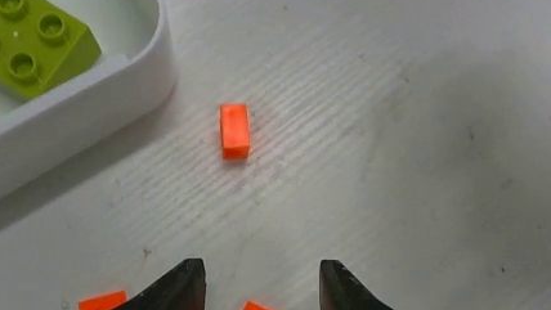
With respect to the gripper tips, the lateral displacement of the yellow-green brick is 0.080 m left.
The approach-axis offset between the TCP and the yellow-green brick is 0.068 m.
